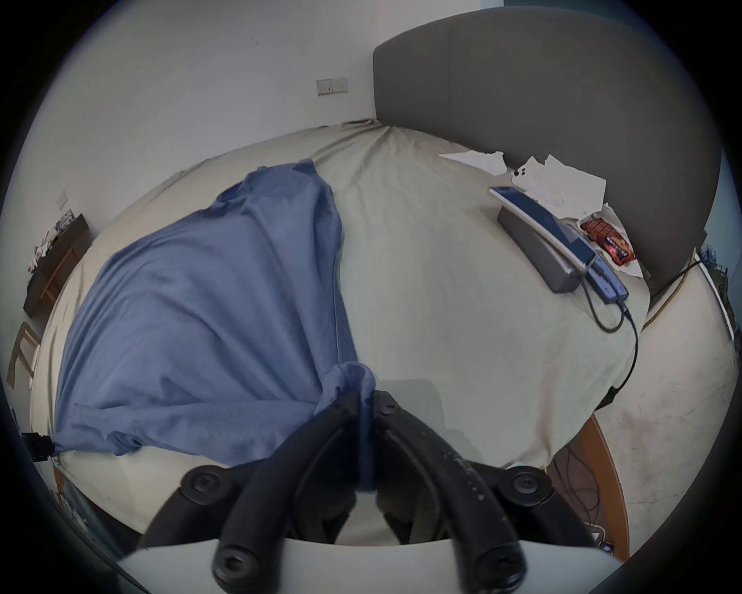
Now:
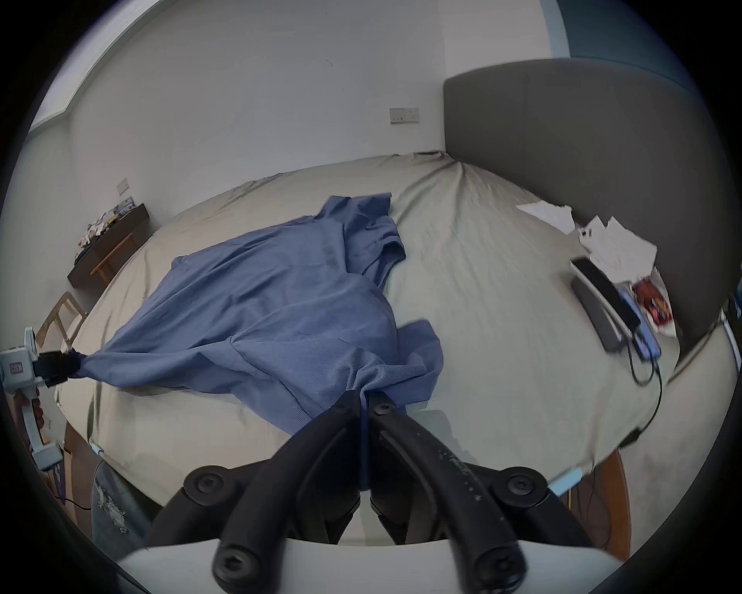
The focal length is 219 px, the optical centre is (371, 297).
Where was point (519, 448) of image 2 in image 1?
hidden
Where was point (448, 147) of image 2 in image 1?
[378, 115]
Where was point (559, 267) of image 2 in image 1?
[480, 202]
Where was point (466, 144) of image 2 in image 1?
[395, 109]
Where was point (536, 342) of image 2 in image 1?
[440, 278]
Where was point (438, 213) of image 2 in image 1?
[345, 167]
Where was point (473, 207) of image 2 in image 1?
[386, 158]
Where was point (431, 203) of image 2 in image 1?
[340, 159]
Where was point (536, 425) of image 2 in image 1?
[440, 389]
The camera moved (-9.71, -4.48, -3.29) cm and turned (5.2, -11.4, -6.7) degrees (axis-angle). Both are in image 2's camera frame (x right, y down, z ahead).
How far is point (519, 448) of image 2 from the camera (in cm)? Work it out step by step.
In image 1: hidden, so can't triangulate
Depth ≈ 13.8 cm
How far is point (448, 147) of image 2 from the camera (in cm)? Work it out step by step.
In image 1: (378, 115)
Lens distortion: too large to triangulate
Depth ≈ 106.9 cm
